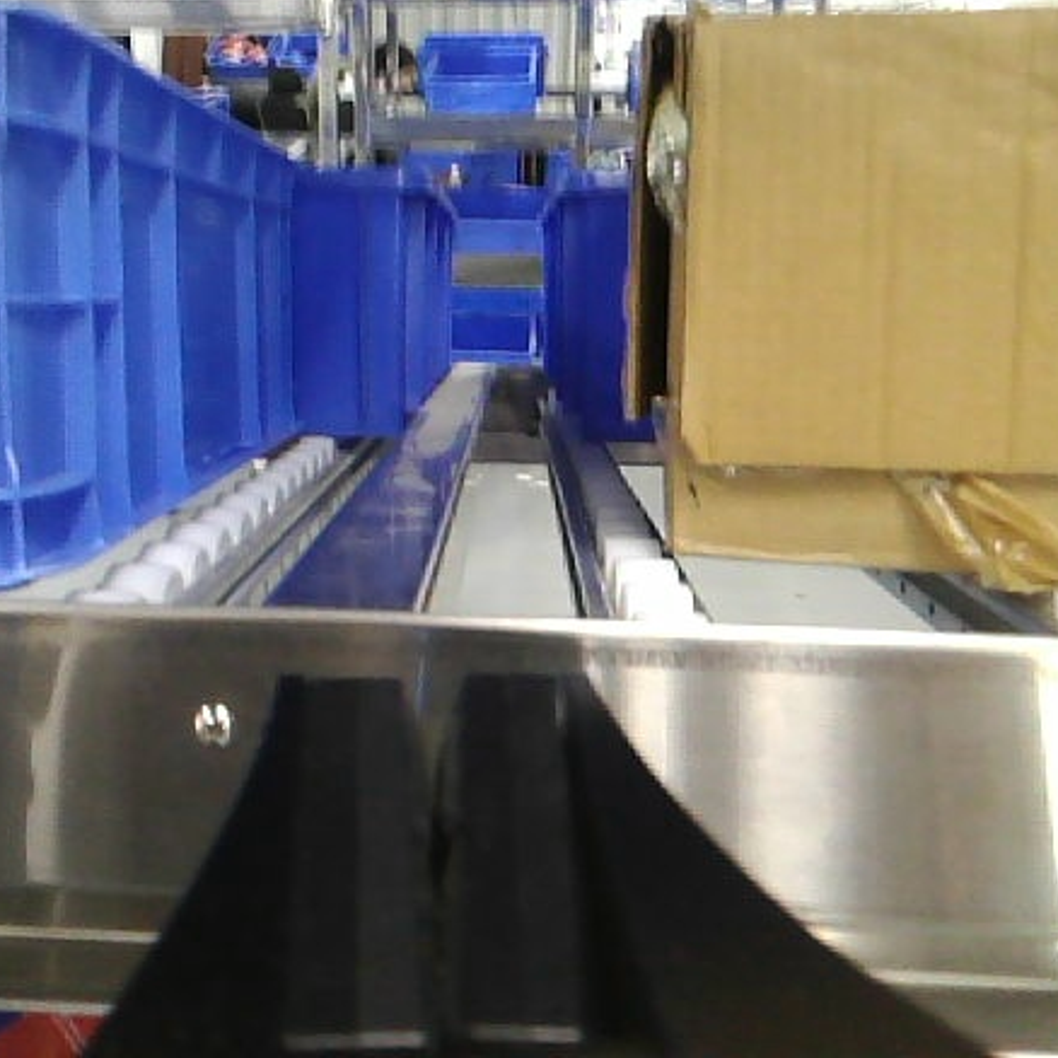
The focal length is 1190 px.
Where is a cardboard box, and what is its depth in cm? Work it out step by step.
Location: (928, 266)
Edges: (916, 15), (916, 566)
Size in the image = 566 - 15 = 551 px
Actual size ~ 18.3 cm
Distance = focal length * actual size / size in the image = 1190 * 18.3 / 551 = 39.5 cm
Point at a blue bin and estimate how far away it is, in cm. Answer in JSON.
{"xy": [590, 211], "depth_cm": 73.3}
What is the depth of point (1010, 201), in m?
0.39
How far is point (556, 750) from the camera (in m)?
0.10
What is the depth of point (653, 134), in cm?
41.6
